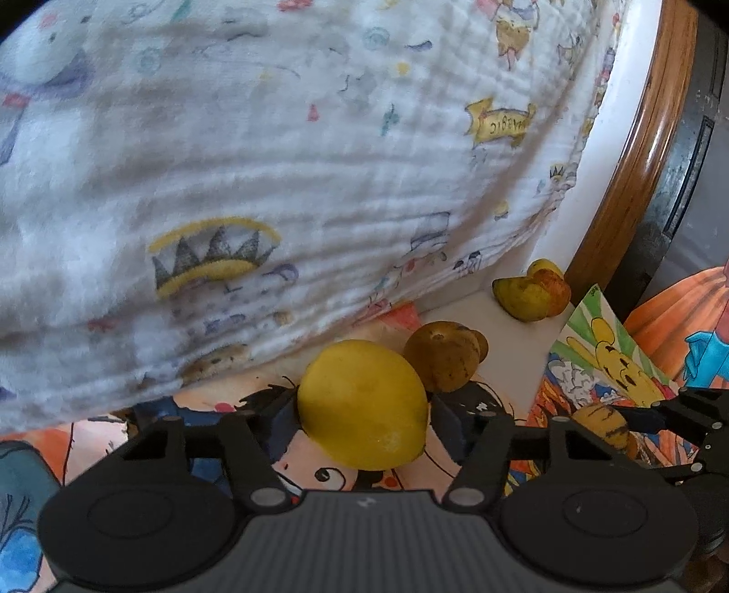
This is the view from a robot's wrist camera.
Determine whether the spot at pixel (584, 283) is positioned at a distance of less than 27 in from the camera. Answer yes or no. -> Yes.
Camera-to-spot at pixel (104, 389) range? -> 2.9 in.
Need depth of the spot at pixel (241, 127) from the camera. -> 2.5 in.
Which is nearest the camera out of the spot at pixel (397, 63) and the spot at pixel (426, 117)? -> The spot at pixel (397, 63).
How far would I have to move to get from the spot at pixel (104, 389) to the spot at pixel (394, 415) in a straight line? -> 3.9 in.
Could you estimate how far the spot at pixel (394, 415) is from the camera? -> 4.7 in.
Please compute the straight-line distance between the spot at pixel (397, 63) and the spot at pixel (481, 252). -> 7.4 in.
